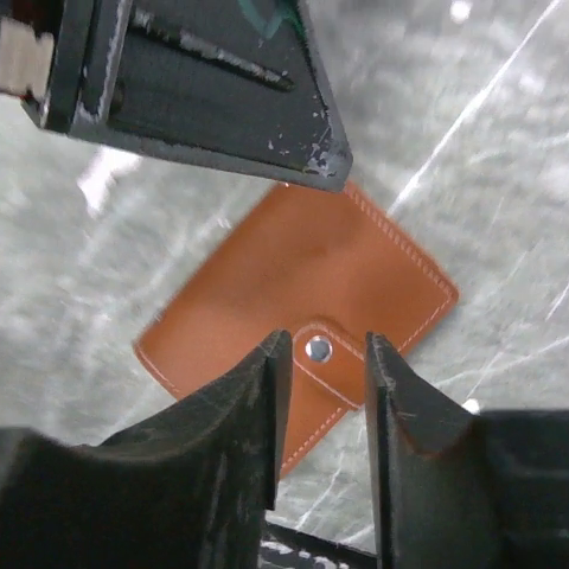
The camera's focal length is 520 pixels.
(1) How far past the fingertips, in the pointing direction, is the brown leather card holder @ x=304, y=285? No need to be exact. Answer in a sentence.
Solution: The axial distance from the jaws to the brown leather card holder @ x=304, y=285 is 4 cm.
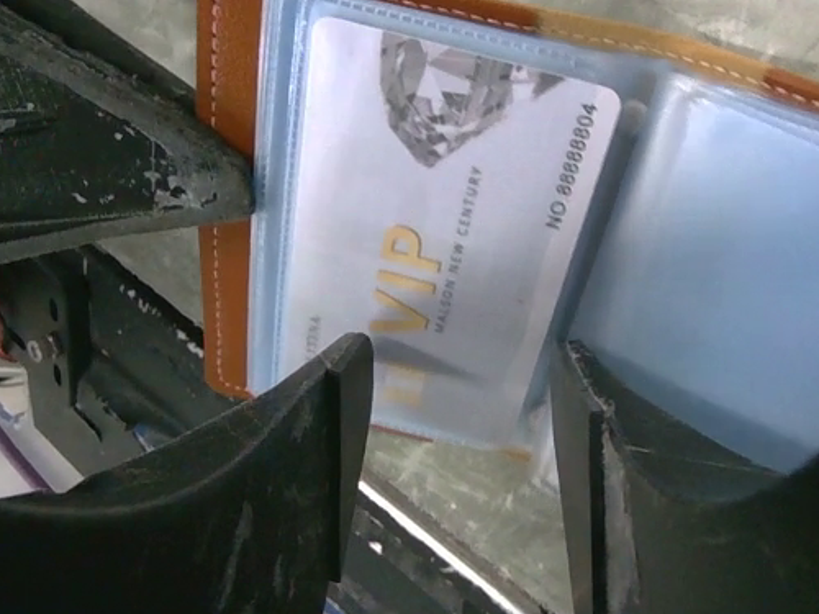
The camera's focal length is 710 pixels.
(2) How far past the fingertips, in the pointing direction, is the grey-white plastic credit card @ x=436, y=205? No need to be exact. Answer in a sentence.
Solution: The axial distance from the jaws to the grey-white plastic credit card @ x=436, y=205 is 1 cm.
